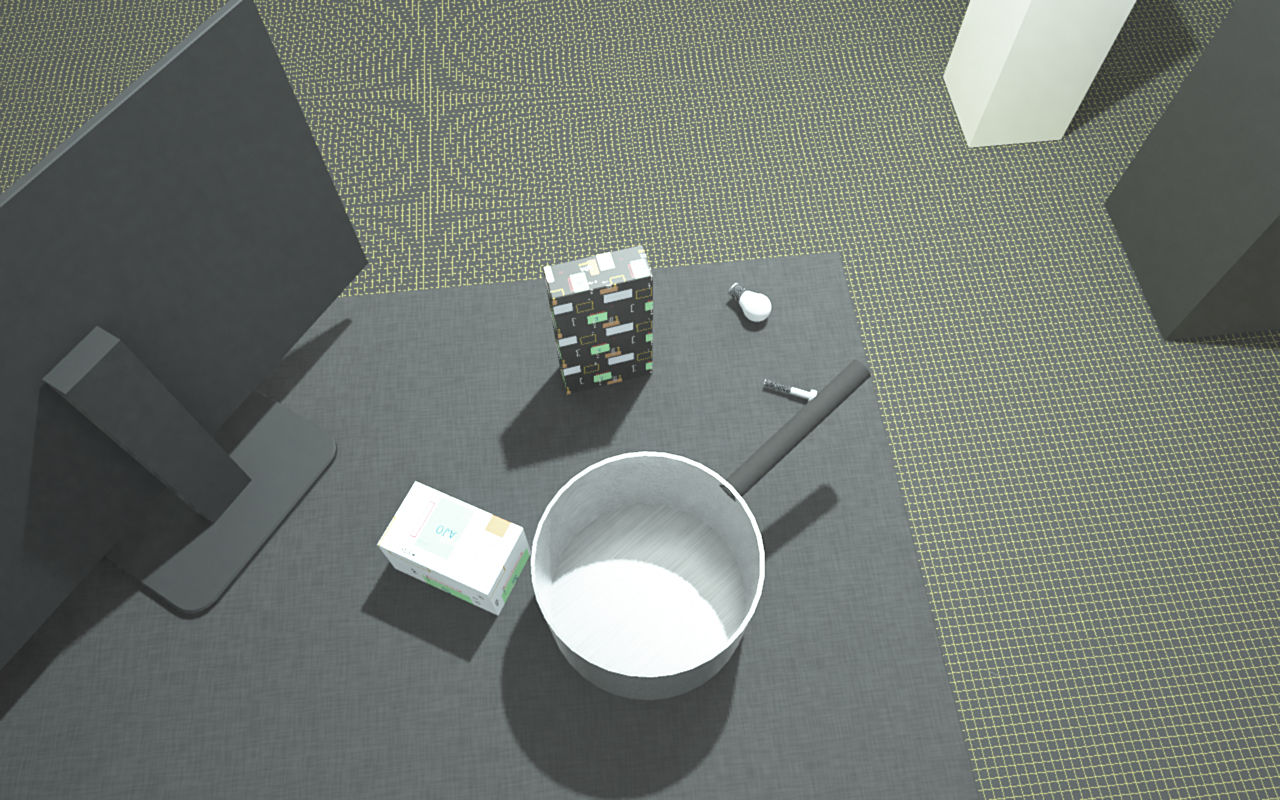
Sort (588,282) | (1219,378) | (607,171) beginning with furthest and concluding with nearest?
(607,171) > (1219,378) > (588,282)

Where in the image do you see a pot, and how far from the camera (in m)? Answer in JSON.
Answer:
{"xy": [660, 561], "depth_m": 0.917}

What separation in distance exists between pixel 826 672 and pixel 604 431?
0.33m

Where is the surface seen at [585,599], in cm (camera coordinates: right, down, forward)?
(-5.2, 19.2, 89.9)

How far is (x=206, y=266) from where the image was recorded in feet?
2.62

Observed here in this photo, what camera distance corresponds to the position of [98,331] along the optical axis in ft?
2.36

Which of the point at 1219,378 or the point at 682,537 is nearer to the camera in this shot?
the point at 682,537

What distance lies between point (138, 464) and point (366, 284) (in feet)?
4.17

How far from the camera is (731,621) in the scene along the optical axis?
2.914ft

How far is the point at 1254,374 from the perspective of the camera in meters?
1.93

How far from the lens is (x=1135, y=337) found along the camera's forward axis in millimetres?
1978

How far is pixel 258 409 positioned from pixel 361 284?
1.12 metres

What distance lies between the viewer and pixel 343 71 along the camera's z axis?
236.8 cm

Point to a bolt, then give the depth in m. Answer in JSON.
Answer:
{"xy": [791, 390], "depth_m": 0.997}

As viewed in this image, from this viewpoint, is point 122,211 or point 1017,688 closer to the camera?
point 122,211

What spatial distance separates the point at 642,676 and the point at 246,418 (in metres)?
0.52

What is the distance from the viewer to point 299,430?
98.1cm

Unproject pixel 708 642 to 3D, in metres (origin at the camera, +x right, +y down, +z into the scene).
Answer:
(0.064, 0.228, 0.879)

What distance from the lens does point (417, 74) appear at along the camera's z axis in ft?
7.75
